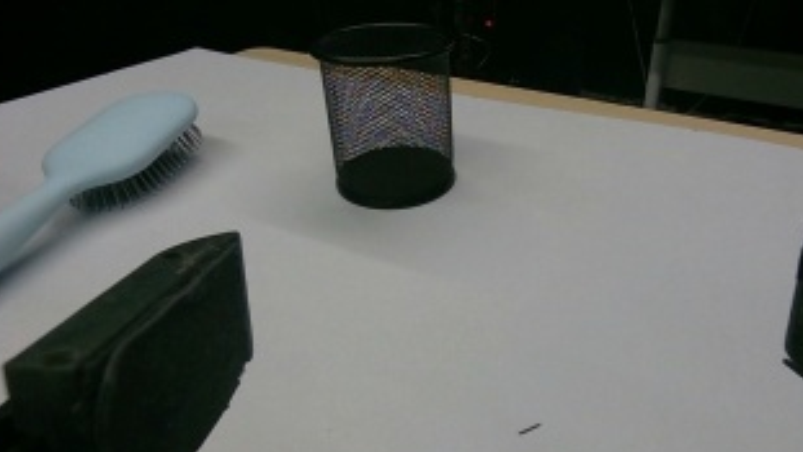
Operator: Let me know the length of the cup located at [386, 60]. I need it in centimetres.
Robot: 12.3cm
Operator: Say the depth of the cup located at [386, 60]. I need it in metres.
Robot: 0.310m
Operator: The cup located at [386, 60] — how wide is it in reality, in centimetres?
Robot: 7.5cm
